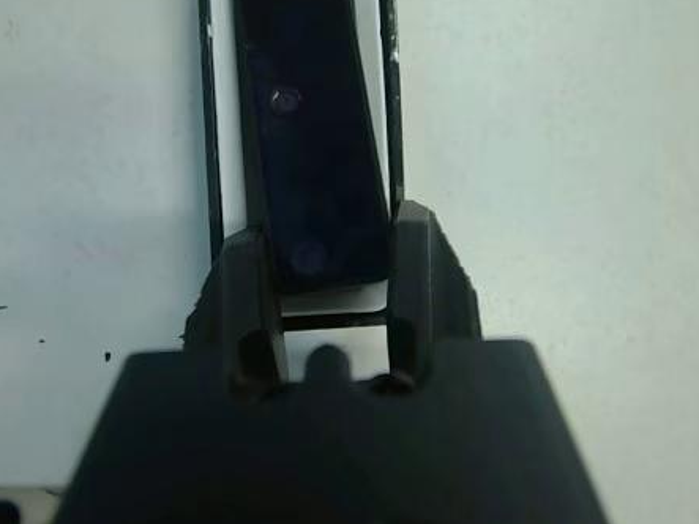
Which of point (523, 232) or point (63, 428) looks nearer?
point (63, 428)

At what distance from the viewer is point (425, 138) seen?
147 mm

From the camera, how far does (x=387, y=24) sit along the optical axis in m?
0.121

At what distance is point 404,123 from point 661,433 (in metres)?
0.137

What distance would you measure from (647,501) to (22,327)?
0.205 m

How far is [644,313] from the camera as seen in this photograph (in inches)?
6.36

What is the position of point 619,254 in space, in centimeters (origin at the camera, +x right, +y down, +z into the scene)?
(9.1, -0.2, 15.9)

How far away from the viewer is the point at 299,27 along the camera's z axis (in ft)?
0.369

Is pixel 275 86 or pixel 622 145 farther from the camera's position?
pixel 622 145

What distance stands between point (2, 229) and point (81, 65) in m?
0.051

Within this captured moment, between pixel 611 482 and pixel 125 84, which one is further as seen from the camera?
pixel 611 482

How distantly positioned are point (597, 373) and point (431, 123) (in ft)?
0.325

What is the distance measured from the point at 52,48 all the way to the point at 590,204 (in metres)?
0.172

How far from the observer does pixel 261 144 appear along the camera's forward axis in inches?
4.44

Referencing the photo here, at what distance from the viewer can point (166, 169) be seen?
0.133 m

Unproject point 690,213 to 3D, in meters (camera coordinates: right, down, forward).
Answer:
(0.118, -0.017, 0.164)

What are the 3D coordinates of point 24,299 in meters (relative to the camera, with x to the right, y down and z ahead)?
(-0.090, 0.010, 0.128)

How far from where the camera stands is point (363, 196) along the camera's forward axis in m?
0.113

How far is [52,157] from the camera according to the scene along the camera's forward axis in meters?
0.128

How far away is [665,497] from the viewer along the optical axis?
16.4 cm

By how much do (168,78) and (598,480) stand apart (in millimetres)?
187
